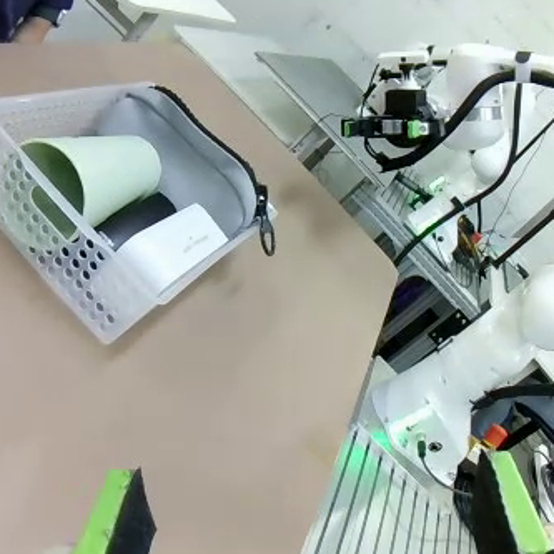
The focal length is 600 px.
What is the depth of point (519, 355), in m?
0.87
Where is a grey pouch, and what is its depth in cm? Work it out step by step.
Position in the image: (203, 173)
Edges: (171, 201), (224, 143)
Size in pixels = sqrt((224 - 171)^2 + (201 - 143)^2) = 79 px
Physical size: about 8.1 cm
Distance from the camera = focal length * physical size / size in pixels = 600 * 8.1 / 79 = 61.5 cm
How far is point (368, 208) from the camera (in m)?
1.93
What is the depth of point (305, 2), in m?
2.84
